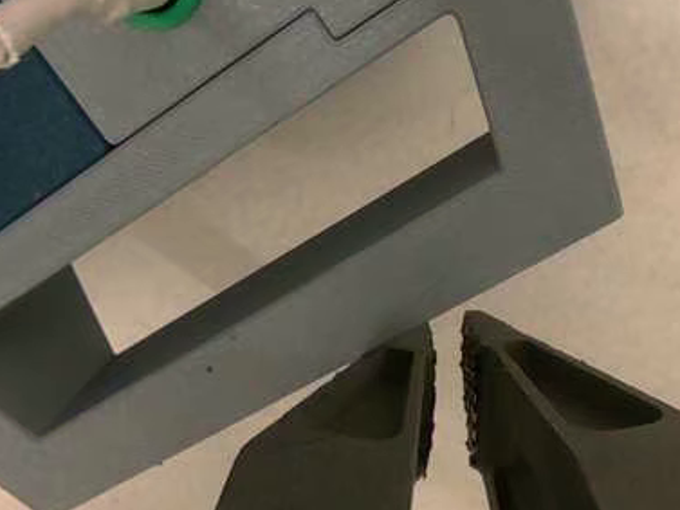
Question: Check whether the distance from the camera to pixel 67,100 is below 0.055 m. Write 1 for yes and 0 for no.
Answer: 0

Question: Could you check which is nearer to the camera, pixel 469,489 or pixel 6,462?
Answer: pixel 6,462

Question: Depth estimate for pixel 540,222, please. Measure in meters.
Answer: 0.106

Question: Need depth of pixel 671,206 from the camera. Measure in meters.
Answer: 0.187

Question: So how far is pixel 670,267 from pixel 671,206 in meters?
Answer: 0.017

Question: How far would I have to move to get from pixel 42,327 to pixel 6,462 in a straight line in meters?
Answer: 0.026

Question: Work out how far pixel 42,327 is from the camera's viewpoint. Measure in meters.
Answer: 0.156

